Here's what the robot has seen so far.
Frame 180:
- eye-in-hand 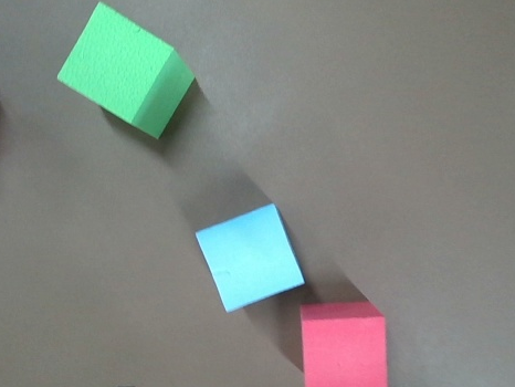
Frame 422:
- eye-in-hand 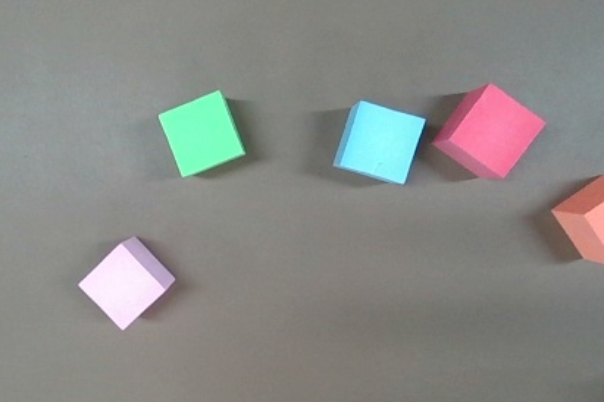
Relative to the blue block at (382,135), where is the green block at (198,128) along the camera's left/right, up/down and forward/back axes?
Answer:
0.164 m to the left, then 0.008 m up, then 0.006 m forward
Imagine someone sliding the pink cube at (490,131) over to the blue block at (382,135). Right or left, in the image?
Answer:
Left
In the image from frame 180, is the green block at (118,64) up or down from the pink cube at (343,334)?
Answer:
Up
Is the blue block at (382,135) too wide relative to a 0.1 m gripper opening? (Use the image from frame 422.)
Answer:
No
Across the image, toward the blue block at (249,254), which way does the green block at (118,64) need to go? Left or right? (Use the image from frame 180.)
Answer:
Right
